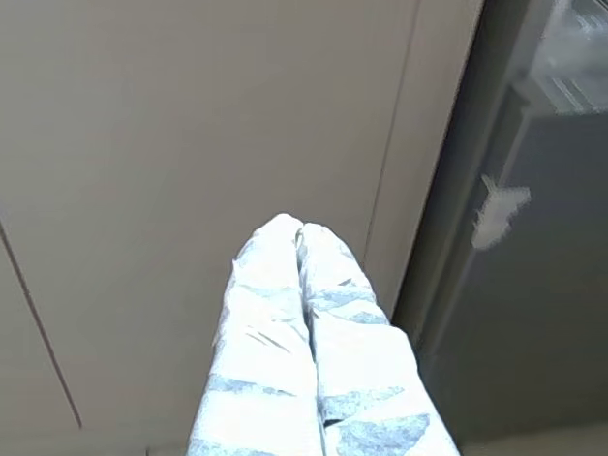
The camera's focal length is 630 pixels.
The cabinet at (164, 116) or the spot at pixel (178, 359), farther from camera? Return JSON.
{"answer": "spot at pixel (178, 359)"}
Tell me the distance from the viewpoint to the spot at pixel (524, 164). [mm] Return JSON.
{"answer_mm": 709}
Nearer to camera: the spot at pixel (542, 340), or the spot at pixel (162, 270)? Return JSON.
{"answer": "spot at pixel (162, 270)"}
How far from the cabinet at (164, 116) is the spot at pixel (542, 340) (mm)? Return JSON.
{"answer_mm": 674}
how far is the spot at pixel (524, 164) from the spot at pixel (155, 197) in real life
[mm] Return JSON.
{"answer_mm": 404}
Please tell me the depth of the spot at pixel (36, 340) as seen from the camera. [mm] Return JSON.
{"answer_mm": 866}
